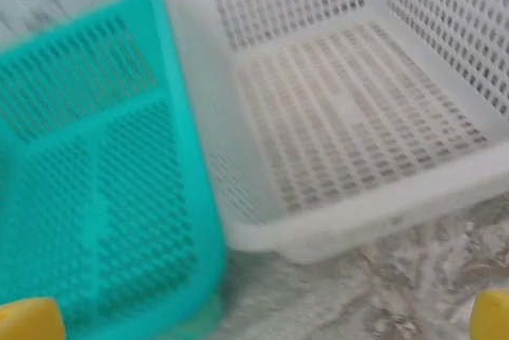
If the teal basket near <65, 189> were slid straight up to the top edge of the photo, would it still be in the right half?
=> no
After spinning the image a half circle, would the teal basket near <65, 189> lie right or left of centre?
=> right
